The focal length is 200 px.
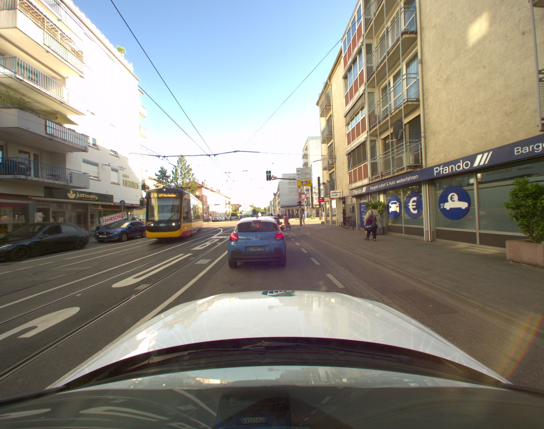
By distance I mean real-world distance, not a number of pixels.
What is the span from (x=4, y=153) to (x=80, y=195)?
446 cm

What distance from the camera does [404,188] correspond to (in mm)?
11717

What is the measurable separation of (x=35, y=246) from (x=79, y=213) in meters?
10.6

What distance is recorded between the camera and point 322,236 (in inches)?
487

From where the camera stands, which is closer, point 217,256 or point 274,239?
point 274,239

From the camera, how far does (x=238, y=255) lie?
5.58 meters

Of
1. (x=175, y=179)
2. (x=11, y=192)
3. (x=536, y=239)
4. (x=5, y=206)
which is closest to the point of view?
(x=536, y=239)

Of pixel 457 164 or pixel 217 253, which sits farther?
pixel 217 253

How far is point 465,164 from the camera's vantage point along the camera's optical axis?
20.2 feet

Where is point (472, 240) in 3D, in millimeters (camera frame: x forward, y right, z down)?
(6642, 6409, 887)

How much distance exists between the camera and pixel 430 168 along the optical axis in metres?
7.47

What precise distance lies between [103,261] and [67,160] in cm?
1345

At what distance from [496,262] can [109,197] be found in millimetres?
25636

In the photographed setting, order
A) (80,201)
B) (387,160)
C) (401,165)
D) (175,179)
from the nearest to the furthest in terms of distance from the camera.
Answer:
(401,165) < (387,160) < (80,201) < (175,179)

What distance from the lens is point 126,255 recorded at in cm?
885

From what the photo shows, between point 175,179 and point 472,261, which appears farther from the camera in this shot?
point 175,179

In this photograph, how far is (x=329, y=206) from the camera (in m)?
21.3

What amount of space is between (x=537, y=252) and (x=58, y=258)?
16.3 meters

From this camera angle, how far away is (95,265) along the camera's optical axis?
7046mm

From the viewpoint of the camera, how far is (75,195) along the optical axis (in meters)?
15.9

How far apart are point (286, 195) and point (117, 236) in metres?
61.9

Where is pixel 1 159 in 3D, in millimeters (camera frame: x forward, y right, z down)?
(12905, -17410, -3388)

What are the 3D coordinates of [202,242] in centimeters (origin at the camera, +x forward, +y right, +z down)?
(1243, -445, 173)
